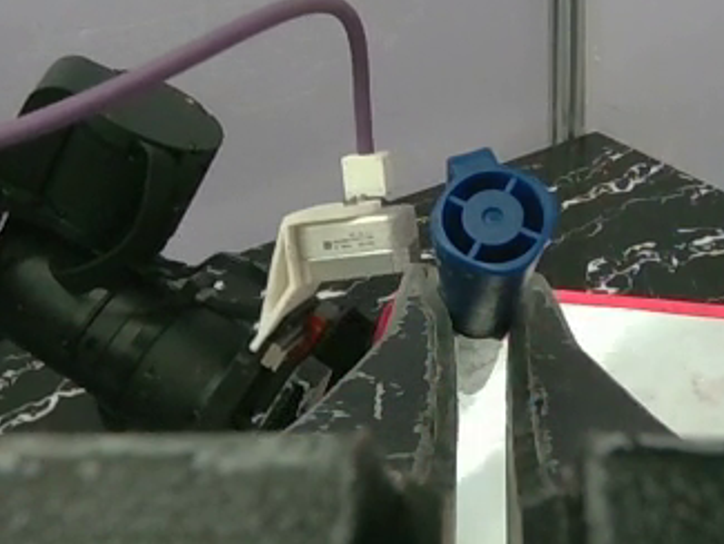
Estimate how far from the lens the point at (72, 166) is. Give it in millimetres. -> 316 millimetres
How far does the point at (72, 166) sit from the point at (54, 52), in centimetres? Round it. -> 45 centimetres
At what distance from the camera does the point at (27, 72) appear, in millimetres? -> 716 millimetres
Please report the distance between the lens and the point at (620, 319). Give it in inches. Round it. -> 15 inches
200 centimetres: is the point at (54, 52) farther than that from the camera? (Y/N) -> N
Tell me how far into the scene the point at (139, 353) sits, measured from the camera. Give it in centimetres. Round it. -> 33 centimetres
